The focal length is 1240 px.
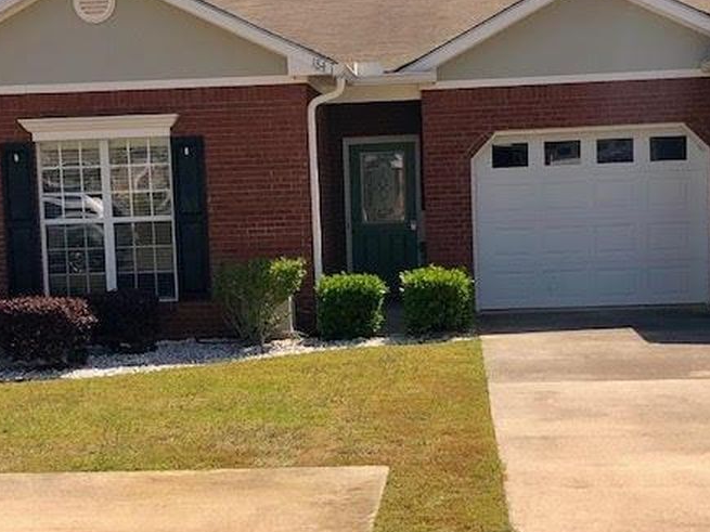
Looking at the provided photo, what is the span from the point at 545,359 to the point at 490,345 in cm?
113

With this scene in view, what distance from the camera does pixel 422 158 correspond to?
16319mm

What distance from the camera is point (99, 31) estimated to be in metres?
13.8

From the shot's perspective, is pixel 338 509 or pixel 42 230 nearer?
pixel 338 509

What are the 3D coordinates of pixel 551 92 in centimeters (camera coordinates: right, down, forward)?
(235, -208, 1495)

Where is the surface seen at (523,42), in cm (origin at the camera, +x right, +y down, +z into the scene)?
(200, -266, 1488)

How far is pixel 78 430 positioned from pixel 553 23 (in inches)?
329

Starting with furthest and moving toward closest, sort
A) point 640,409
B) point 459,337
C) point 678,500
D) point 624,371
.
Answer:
point 459,337, point 624,371, point 640,409, point 678,500

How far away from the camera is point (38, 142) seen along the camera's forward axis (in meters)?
13.9

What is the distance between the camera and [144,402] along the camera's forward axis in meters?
10.1

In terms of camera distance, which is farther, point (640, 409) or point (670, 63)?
point (670, 63)

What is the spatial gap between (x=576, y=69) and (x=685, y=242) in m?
2.53

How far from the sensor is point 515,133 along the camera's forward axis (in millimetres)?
15164

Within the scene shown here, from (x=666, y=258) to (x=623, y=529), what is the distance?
9.74 metres

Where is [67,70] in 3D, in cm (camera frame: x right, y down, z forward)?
(-319, -217, 1386)

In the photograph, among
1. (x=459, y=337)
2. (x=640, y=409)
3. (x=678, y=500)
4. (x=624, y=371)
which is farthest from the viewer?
(x=459, y=337)

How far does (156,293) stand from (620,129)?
592cm

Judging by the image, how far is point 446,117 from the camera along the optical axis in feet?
49.4

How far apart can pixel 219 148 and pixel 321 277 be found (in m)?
1.83

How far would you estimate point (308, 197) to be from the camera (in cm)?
1389

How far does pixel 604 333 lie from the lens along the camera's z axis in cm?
1311

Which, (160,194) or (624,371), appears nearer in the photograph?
(624,371)

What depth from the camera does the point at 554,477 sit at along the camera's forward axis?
23.2ft
